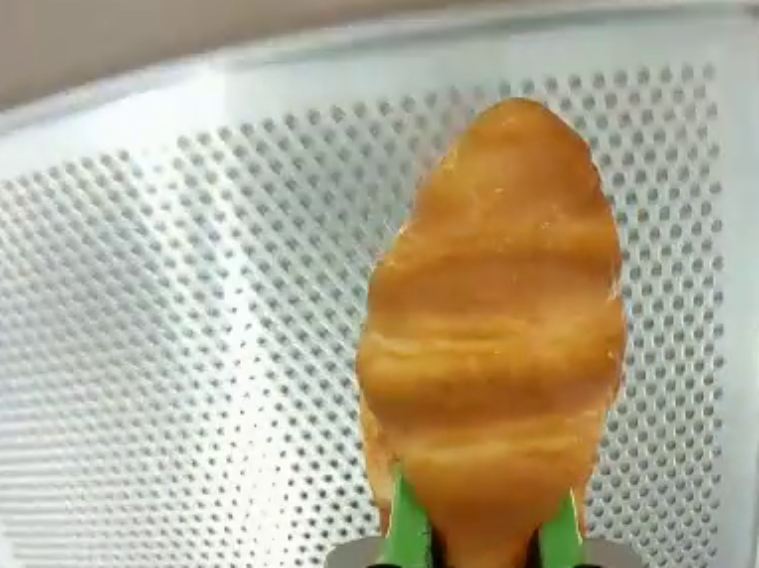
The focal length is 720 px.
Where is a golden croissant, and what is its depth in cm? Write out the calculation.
Pixel: (489, 354)
Edge pixels: (358, 372), (605, 414)
Apparent span = sqrt((605 - 358)^2 + (414 - 372)^2) = 251 px
Actual span: about 4.4 cm
Distance from the camera = focal length * actual span / apparent span = 720 * 4.4 / 251 = 12.6 cm
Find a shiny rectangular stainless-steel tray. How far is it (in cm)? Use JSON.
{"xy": [106, 283], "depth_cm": 25.2}
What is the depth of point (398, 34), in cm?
22.7
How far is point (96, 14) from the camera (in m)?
0.220
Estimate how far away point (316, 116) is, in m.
0.238
